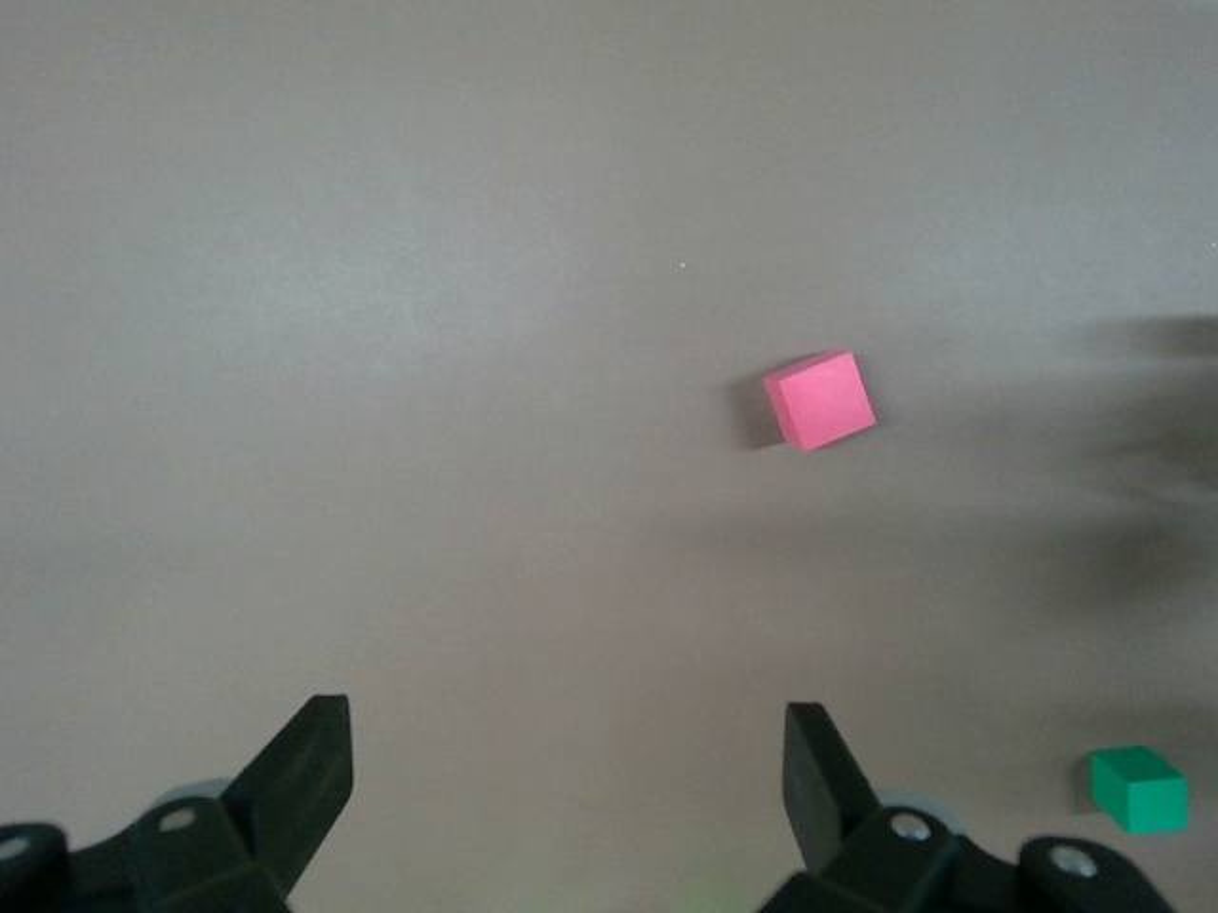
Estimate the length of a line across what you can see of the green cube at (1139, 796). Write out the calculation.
Actual span ≈ 7.3 cm
Opposite edges: (1139, 746), (1139, 834)
Apparent span = 834 - 746 = 88 px
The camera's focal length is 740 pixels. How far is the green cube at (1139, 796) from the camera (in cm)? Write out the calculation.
Distance = focal length * actual span / apparent span = 740 * 7.3 / 88 = 61.4 cm
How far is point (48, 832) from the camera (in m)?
0.112
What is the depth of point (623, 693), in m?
0.665
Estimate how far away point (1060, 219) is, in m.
0.595
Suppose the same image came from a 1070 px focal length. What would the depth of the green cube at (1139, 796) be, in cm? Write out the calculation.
Distance = focal length * actual span / apparent span = 1070 * 7.3 / 88 = 88.8 cm
